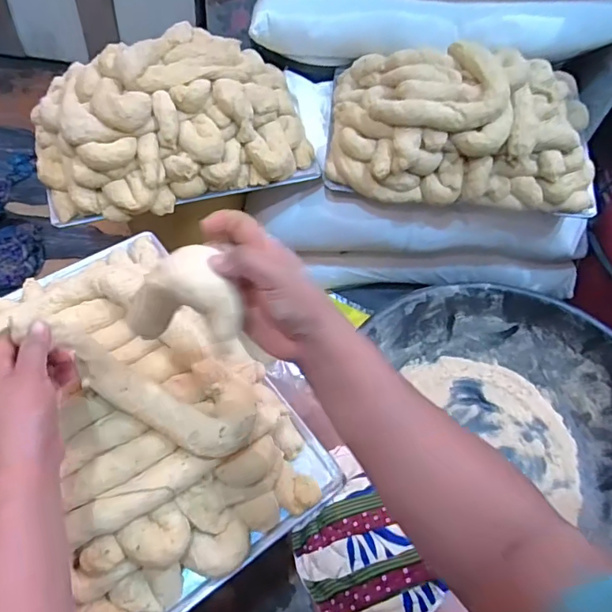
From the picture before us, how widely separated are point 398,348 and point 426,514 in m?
0.585

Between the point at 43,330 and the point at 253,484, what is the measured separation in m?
0.256

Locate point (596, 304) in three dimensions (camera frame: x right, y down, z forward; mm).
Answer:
(595, -2, 1073)

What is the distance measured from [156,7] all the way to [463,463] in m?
1.342

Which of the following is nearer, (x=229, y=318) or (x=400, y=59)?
(x=229, y=318)

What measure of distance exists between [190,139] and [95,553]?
586 mm

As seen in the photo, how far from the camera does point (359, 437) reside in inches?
15.31

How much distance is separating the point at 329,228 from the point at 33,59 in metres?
1.122

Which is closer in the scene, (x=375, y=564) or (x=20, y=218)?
(x=375, y=564)

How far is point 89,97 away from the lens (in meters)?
0.729

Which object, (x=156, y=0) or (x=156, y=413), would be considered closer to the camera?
(x=156, y=413)

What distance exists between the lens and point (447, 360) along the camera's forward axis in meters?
1.029

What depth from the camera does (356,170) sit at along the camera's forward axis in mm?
819

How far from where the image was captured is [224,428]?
464 mm

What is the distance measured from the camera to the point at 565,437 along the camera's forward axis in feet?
3.077

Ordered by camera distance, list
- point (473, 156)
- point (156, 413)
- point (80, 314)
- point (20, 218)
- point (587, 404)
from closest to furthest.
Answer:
point (156, 413) < point (80, 314) < point (473, 156) < point (587, 404) < point (20, 218)

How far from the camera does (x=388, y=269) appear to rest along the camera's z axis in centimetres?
103.7

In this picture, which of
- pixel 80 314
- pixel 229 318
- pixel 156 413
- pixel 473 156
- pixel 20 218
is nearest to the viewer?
pixel 229 318

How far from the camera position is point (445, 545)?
0.373 metres

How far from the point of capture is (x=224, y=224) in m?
0.384

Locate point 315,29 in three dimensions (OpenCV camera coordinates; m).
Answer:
(0.013, -0.512, 0.918)

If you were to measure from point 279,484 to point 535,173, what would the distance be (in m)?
0.634

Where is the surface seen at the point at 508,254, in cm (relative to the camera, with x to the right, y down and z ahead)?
(38.5, -9.9, 98.7)
